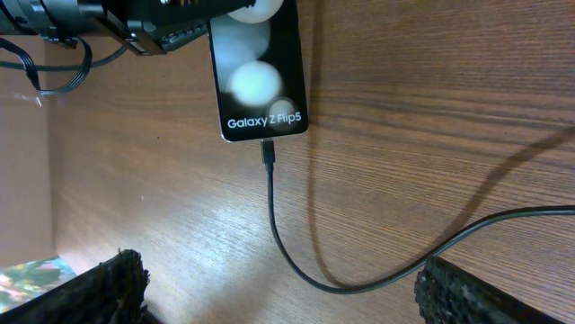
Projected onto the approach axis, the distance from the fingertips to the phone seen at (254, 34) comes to 0.17 metres.
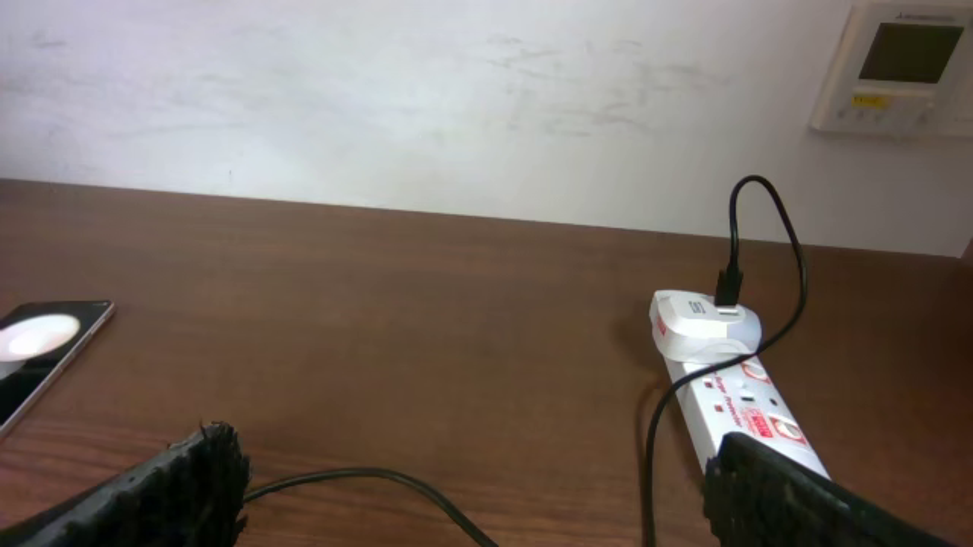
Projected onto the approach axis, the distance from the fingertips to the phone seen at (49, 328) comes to 0.25 metres.
